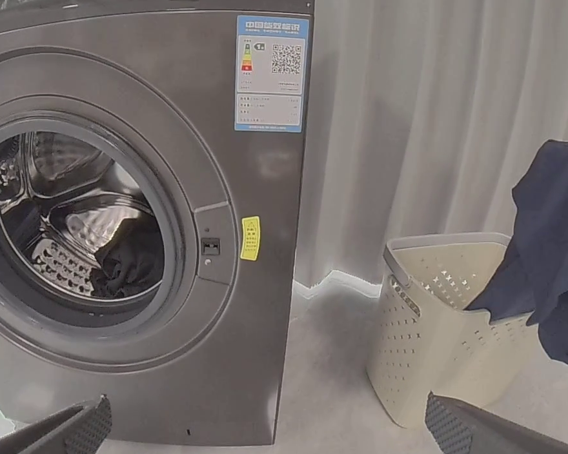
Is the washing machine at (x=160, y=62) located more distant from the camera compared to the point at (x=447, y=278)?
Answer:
no
